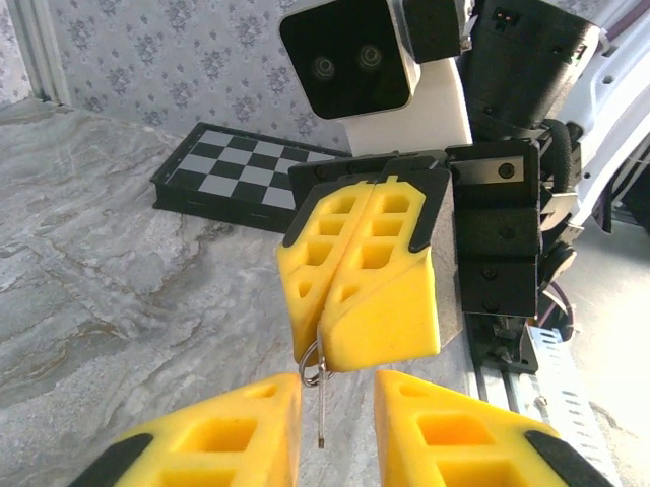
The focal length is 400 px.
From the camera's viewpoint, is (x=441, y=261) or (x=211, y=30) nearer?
(x=441, y=261)

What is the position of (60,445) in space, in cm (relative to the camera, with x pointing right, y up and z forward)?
(-19.5, -14.6, 28.6)

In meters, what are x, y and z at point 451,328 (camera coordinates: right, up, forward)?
(0.041, -0.028, 0.135)

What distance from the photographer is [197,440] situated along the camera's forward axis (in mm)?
69

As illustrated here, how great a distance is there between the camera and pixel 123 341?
358mm

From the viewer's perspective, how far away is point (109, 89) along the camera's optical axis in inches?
28.52

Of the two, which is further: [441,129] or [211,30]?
[211,30]

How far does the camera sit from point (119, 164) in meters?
0.566

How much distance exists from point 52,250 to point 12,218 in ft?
0.249

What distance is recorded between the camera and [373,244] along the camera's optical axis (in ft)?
0.389

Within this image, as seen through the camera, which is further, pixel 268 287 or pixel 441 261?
pixel 268 287

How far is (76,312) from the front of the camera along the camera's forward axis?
1.216 feet

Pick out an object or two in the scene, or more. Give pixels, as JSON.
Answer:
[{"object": "key", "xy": [321, 411]}]

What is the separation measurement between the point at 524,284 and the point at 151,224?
44.2 centimetres

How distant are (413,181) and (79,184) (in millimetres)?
523

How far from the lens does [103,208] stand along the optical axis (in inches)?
19.26

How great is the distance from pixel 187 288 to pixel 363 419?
0.220m

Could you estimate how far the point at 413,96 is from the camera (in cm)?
15.2
